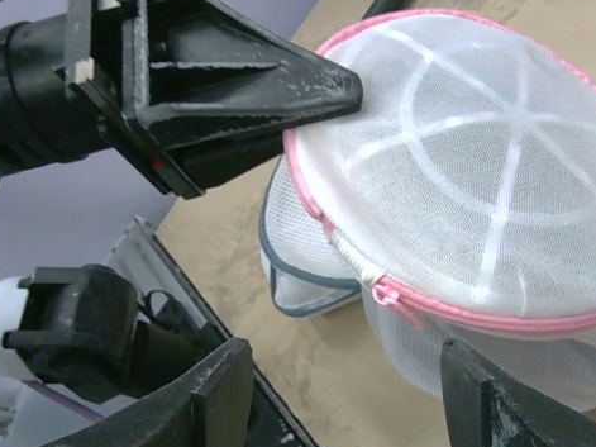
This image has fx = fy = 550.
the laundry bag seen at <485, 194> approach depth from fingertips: 2.7 in
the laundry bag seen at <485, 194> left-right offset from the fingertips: Right: 1.9 in
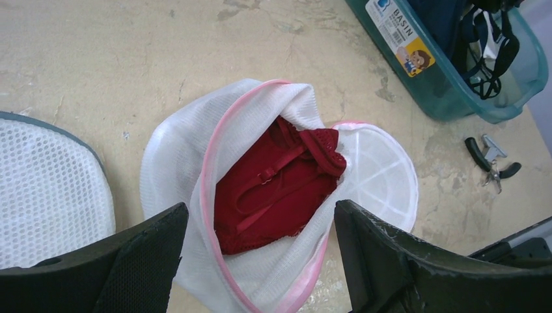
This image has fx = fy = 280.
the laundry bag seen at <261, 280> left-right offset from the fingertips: Left: 0.2 in
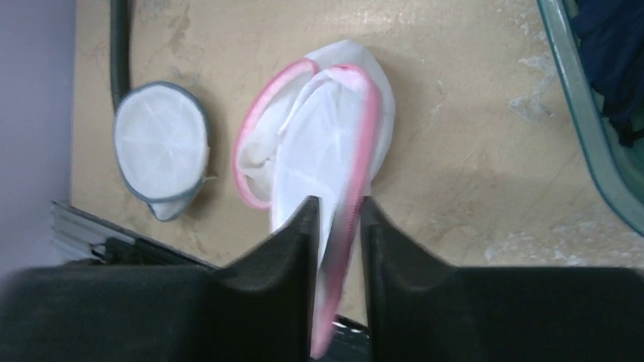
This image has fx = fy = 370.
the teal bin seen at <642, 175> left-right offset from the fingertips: Right: 9.0 in
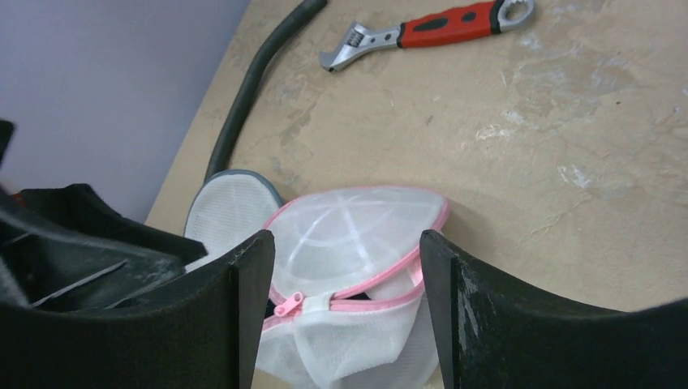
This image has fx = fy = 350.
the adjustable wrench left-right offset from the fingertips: Right: 4.8 in
